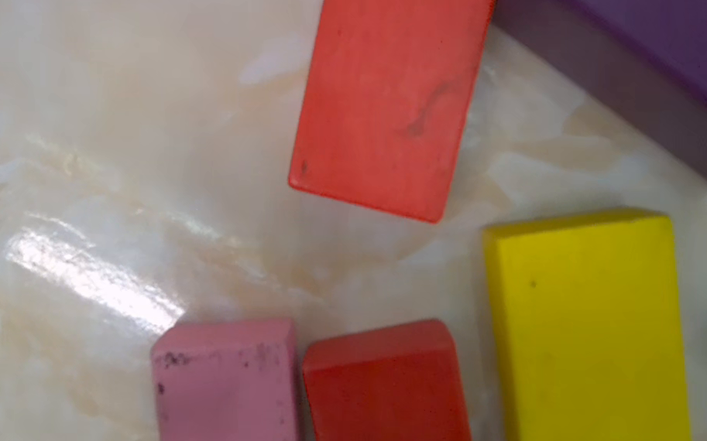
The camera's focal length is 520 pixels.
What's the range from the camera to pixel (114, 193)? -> ~4.5 inches
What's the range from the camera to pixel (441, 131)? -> ~3.9 inches
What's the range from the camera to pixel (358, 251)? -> ~4.6 inches
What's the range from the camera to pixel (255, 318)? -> ~4.6 inches
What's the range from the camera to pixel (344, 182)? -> ~4.0 inches
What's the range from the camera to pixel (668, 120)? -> ~4.0 inches
